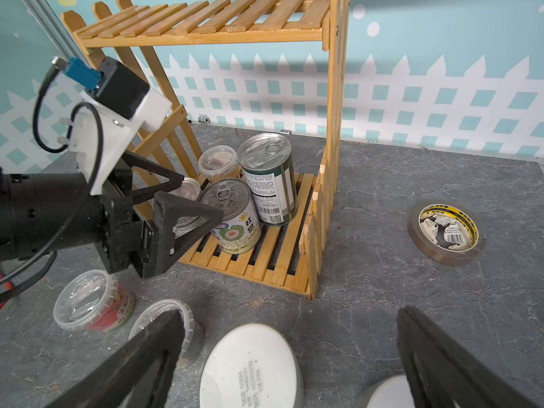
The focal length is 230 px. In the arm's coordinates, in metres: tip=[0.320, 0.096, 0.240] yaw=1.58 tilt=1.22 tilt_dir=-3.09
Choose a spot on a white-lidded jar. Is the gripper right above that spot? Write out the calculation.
White-lidded jar: pixel (95, 305)
Going straight down, the gripper lands at: (309, 393)
Offset right in the image ~ -0.266 m
Offset up in the image ~ 0.074 m
Image right, in the arm's axes = (cos(yaw), sin(yaw)) = (cos(1.58), sin(1.58)) = (-0.009, 1.000)
Image up, in the arm's axes = (-sin(yaw), cos(yaw)) = (-1.000, -0.009)
Move = offset right * image right + offset up * image up = -0.266 * (-0.009, 1.000) + 0.074 * (-1.000, -0.009) = (-0.072, -0.267) m
New position = tip + move = (0.320, 0.096) + (-0.072, -0.267) = (0.248, -0.171) m
Distance to move = sqrt((-0.072)**2 + (-0.267)**2) = 0.277 m
Lined up (within 0.02 m)? 0.277 >= 0.02, so no
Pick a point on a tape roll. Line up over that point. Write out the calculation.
Tape roll: pixel (446, 233)
Going straight down, the gripper lands at: (309, 393)
Offset right in the image ~ 0.221 m
Offset up in the image ~ 0.179 m
Image right, in the arm's axes = (cos(yaw), sin(yaw)) = (cos(1.58), sin(1.58)) = (-0.009, 1.000)
Image up, in the arm's axes = (-sin(yaw), cos(yaw)) = (-1.000, -0.009)
Move = offset right * image right + offset up * image up = 0.221 * (-0.009, 1.000) + 0.179 * (-1.000, -0.009) = (-0.181, 0.219) m
New position = tip + move = (0.320, 0.096) + (-0.181, 0.219) = (0.139, 0.315) m
Distance to move = sqrt((-0.181)**2 + 0.219**2) = 0.284 m
Lined up already (within 0.02 m)? 0.284 >= 0.02, so no
